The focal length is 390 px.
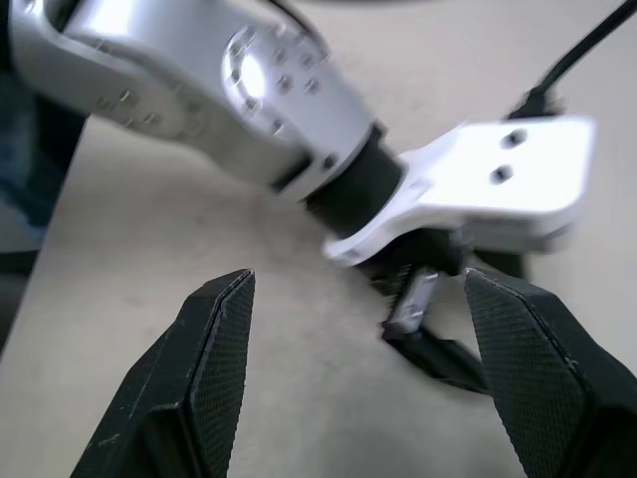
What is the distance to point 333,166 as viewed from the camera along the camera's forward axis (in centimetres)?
16.2

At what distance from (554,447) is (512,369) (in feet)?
0.052

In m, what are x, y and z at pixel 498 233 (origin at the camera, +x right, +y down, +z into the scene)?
(0.066, -0.002, 0.141)

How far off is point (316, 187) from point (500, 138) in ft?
0.244

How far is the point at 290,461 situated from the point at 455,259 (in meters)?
0.118

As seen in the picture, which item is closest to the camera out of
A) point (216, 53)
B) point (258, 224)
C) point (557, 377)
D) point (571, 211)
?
point (557, 377)

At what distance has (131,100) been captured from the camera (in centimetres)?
14.7

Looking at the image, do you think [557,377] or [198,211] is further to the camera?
[198,211]

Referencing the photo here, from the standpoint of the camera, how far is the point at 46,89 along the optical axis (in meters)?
0.148

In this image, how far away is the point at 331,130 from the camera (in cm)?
16.0

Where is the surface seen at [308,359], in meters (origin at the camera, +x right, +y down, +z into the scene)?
(-0.003, 0.064, 0.209)

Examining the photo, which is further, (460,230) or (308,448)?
(308,448)

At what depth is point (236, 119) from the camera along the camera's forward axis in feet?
0.491

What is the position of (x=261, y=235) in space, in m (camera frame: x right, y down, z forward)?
(-0.032, -0.002, 0.245)

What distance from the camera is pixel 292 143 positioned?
0.155 meters

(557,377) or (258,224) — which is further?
(258,224)

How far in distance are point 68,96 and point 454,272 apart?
0.577 ft

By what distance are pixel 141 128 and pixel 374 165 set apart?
0.098 meters

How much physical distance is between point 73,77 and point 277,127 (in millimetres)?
75

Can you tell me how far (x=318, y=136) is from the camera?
0.157m

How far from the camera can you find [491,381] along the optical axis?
0.294ft

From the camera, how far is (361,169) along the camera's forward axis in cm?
17.1

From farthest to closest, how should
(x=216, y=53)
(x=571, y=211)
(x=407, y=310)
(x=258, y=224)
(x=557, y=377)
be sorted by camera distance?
(x=258, y=224), (x=407, y=310), (x=216, y=53), (x=571, y=211), (x=557, y=377)
